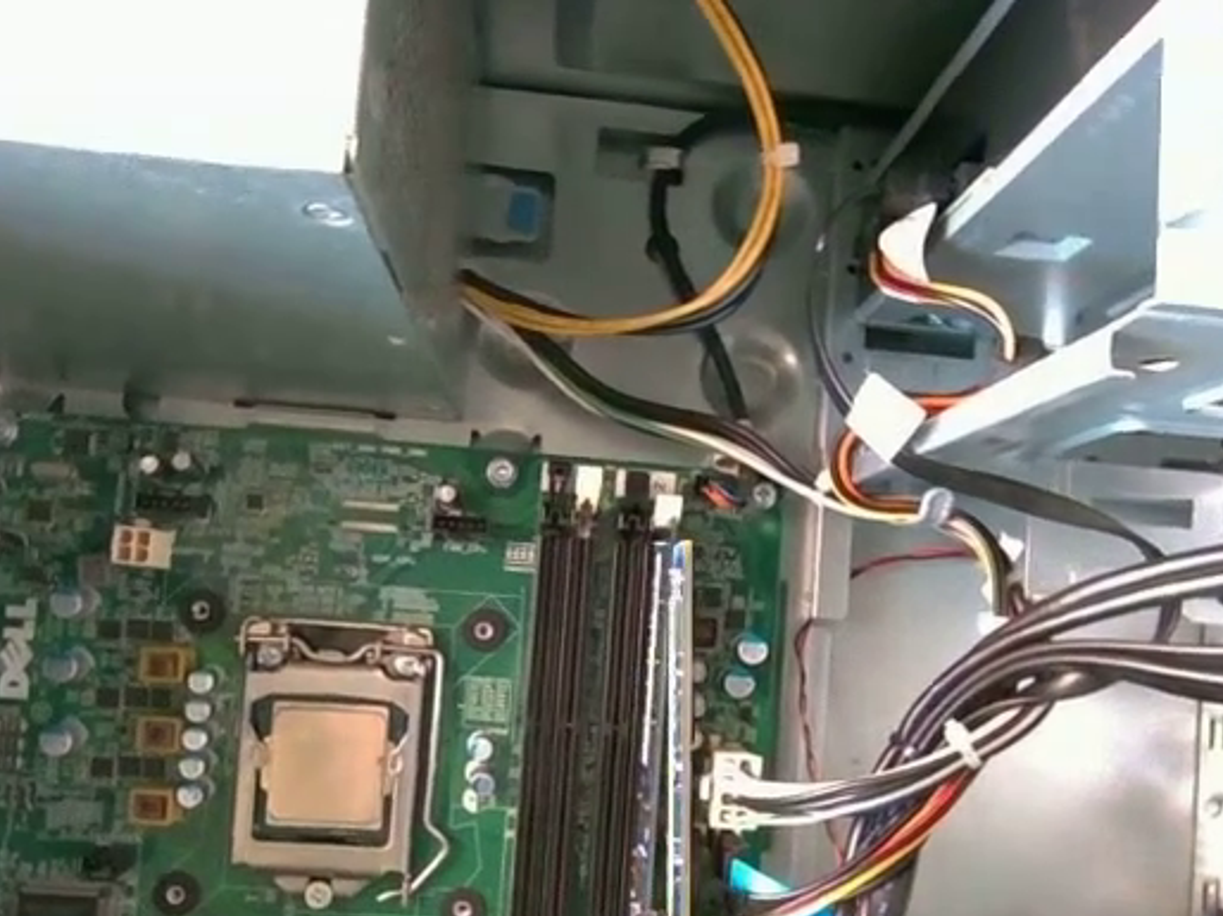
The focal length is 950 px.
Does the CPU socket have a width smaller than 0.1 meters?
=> Yes
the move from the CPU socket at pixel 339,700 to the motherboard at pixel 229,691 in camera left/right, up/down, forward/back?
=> Left 0.030 meters, then up 0.002 meters, then forward 0.001 meters
